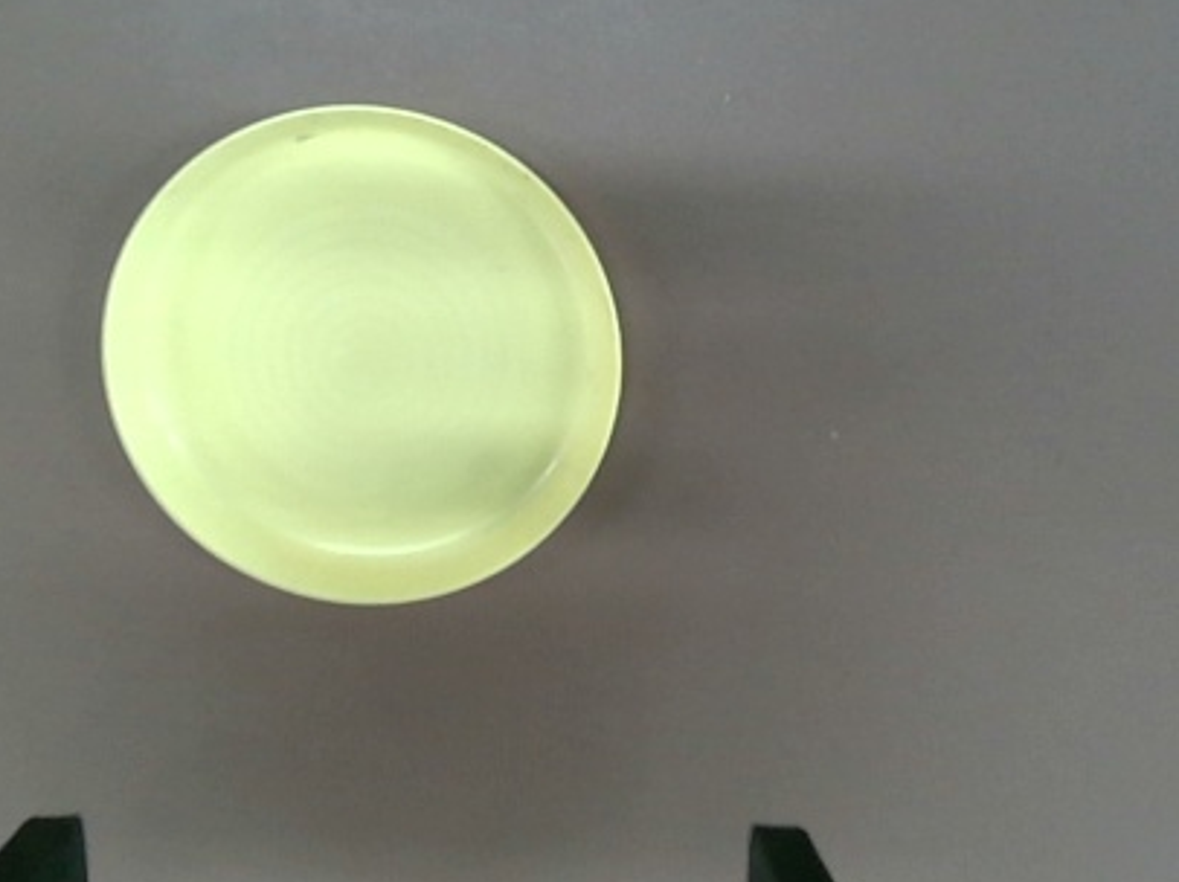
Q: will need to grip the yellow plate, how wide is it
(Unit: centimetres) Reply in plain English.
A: The real width of the yellow plate is roughly 18.7 cm.
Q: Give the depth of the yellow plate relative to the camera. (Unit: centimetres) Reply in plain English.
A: The depth of the yellow plate is 41.5 cm.
